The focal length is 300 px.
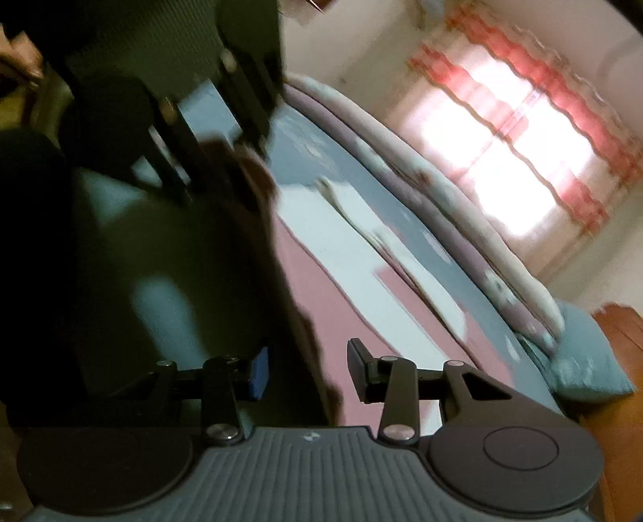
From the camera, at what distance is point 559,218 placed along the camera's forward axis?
180.2 centimetres

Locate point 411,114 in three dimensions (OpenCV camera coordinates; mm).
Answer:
(887, -1428, 2284)

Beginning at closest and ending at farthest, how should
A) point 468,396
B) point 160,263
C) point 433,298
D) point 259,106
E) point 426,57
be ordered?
1. point 468,396
2. point 259,106
3. point 160,263
4. point 433,298
5. point 426,57

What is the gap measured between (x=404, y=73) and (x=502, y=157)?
3.852 ft

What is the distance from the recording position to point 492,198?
2.084 meters

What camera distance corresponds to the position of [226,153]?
147mm

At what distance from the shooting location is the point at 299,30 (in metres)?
1.524

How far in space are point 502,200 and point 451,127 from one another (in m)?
0.749

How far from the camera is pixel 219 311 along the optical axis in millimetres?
182

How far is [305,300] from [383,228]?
0.308m

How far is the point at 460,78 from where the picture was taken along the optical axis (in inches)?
78.04

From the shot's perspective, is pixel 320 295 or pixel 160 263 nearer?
pixel 160 263

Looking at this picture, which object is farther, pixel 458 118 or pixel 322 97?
pixel 458 118

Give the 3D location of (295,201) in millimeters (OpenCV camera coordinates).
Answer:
(-20, -91, 364)

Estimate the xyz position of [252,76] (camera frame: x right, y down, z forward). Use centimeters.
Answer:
(-3.1, -10.4, 13.0)

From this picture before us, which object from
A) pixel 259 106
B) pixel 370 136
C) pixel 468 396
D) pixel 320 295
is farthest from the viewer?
pixel 370 136

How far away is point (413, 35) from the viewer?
2.061 meters

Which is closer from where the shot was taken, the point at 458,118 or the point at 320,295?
the point at 320,295

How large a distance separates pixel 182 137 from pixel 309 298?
0.159 meters

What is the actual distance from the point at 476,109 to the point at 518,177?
2.254ft

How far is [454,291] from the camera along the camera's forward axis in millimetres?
634

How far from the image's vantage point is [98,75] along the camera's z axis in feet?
0.235

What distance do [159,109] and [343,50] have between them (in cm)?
256.5
